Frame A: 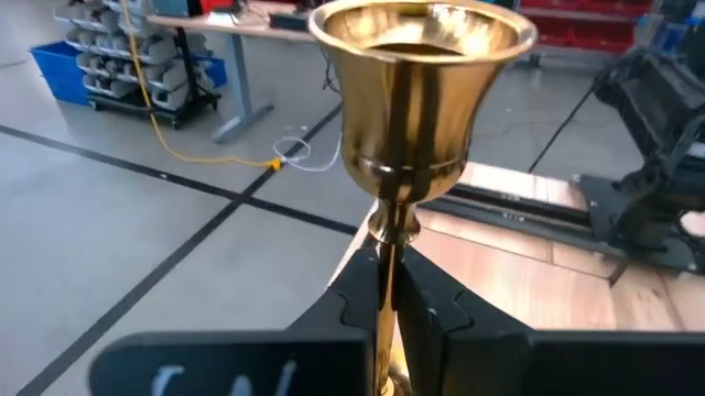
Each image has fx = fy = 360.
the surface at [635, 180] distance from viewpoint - 0.49 m
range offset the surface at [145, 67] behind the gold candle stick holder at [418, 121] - 2.30 m
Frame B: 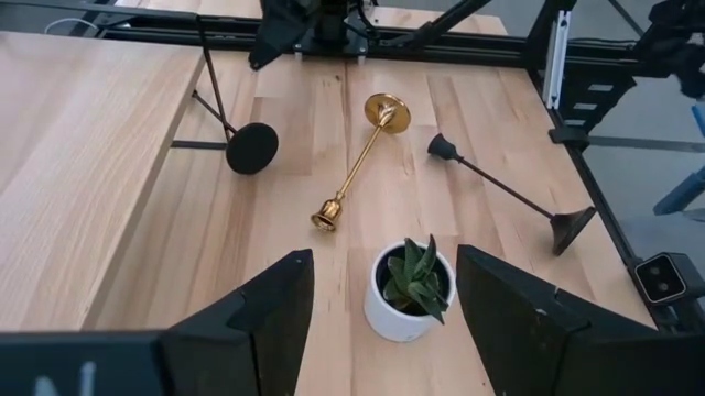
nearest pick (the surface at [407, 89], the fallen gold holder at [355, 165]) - The fallen gold holder at [355, 165]
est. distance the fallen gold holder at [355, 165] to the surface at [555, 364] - 0.40 m
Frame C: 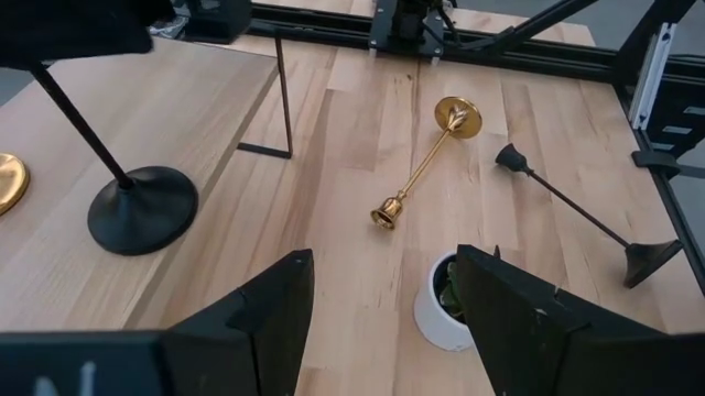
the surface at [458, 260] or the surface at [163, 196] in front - The surface at [458, 260]
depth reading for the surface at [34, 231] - 0.23 m
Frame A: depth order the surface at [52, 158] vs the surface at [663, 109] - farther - The surface at [52, 158]
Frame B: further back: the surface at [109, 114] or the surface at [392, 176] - The surface at [392, 176]
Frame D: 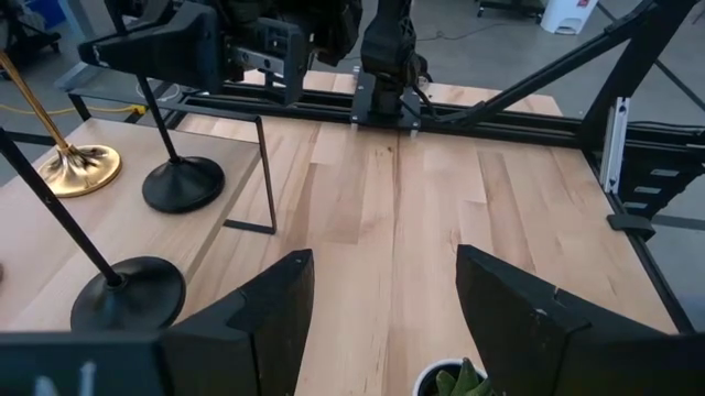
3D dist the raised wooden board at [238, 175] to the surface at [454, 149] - 0.41 m
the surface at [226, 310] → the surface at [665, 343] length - 0.07 m
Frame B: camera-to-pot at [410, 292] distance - 0.30 m
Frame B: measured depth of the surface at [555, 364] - 0.06 m
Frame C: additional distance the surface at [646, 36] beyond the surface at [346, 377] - 0.22 m
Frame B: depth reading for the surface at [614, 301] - 0.40 m
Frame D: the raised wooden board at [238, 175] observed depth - 0.33 m
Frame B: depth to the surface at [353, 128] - 0.52 m
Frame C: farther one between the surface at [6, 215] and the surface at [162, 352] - The surface at [6, 215]
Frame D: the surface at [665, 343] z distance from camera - 0.04 m
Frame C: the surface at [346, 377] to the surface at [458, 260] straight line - 0.27 m
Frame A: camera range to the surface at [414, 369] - 0.08 m
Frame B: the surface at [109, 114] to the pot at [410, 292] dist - 0.29 m
